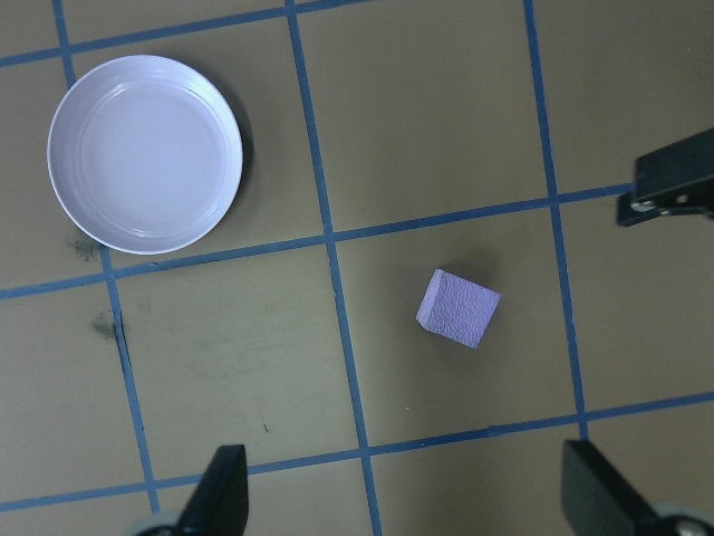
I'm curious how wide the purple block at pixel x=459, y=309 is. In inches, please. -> 2.7 inches
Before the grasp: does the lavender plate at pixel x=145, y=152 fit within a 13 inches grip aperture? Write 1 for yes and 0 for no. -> 1
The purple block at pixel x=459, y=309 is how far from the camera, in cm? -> 49.2 centimeters
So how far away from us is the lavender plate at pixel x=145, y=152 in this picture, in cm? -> 54.1 centimeters
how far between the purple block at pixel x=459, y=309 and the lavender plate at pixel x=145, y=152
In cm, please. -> 36.1 centimeters
